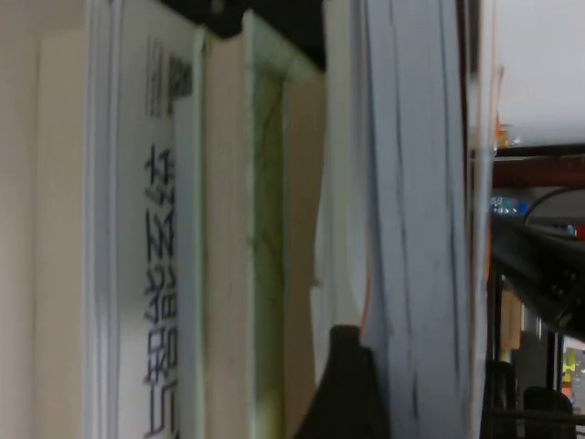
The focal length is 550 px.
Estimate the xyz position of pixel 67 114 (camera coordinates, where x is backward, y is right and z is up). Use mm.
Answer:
(-189, -76, 38)

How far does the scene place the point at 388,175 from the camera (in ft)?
0.322

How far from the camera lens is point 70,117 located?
0.188 meters

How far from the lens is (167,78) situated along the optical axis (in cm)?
19.8

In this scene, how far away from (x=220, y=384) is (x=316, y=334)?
0.121ft

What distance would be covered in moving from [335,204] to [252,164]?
3.0 cm

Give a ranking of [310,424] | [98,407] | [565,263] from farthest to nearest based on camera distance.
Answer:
1. [565,263]
2. [98,407]
3. [310,424]

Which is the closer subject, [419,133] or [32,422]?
[419,133]

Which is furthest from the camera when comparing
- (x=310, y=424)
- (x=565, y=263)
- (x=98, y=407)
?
(x=565, y=263)

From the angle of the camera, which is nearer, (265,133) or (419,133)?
(419,133)

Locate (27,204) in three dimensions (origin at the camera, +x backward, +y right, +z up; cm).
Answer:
(-19.8, -9.3, 0.8)

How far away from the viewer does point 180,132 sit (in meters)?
0.199

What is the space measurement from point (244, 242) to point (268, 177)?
2.5 cm

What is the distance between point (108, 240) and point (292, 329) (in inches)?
2.79

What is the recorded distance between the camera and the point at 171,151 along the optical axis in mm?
200

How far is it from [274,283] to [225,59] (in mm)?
79

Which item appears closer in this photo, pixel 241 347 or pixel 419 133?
pixel 419 133

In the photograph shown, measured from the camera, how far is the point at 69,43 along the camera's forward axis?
0.630 ft

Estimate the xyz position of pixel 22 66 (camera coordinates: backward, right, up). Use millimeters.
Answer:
(-198, -95, 57)

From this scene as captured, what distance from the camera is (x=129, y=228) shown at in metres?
0.183

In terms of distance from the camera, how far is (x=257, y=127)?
0.185m

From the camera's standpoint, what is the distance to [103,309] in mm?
176

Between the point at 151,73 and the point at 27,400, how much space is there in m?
0.121
